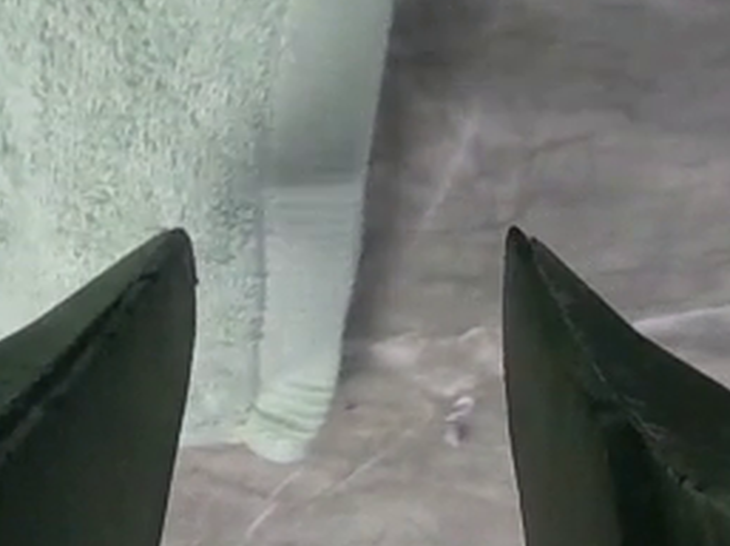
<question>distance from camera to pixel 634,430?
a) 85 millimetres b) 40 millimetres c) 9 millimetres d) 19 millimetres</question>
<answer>a</answer>
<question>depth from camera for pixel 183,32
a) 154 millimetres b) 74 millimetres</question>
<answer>a</answer>
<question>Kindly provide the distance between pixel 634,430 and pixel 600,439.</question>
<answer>3 millimetres</answer>
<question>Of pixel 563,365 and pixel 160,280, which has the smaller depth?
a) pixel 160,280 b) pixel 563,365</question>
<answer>b</answer>
